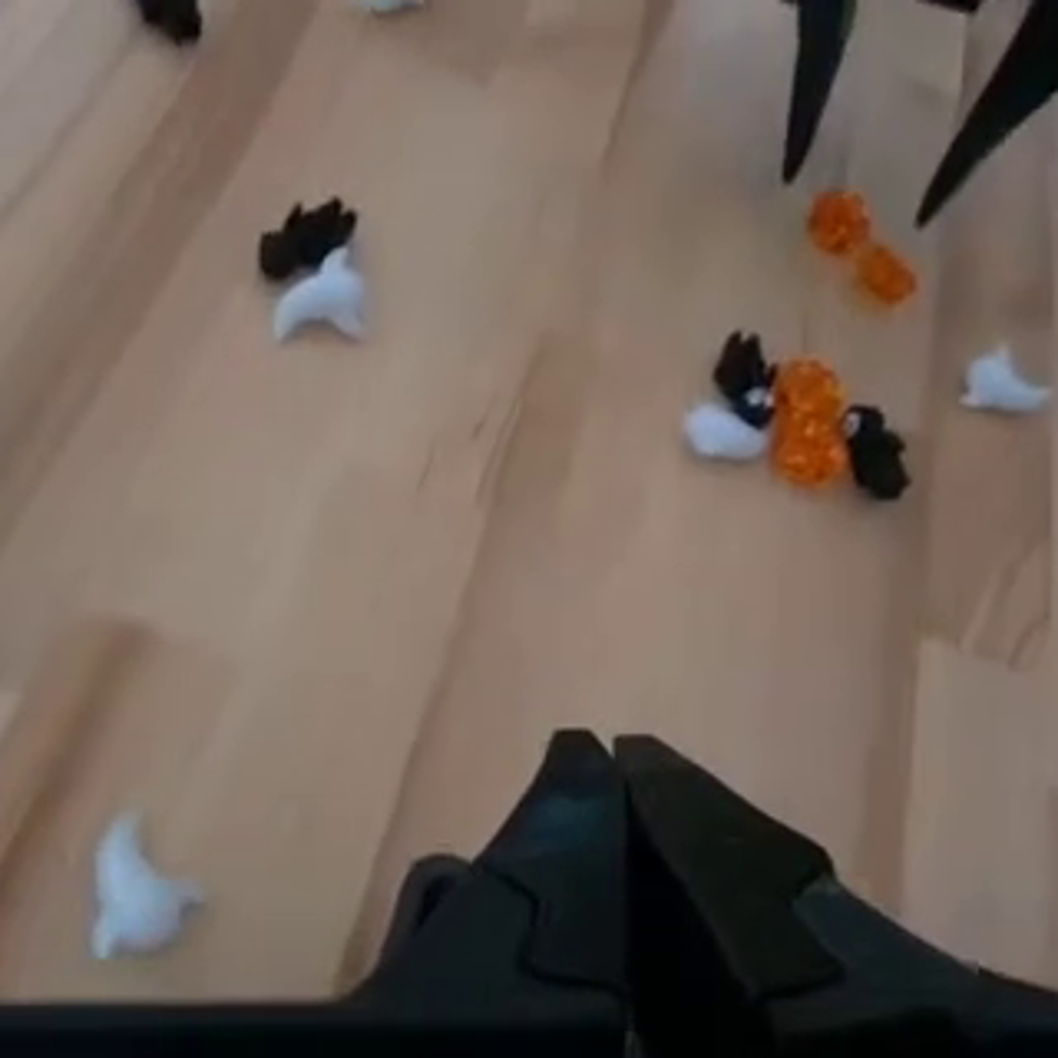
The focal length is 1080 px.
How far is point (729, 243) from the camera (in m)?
0.38
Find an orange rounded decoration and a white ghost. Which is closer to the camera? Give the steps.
Orange rounded decoration: pixel (841, 226), depth ≈ 39.4 cm
White ghost: pixel (325, 299), depth ≈ 31.6 cm
Comparison: 31.6 < 39.4
Closer to the camera: white ghost
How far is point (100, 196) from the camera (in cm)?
32.1
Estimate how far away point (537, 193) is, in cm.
36.8
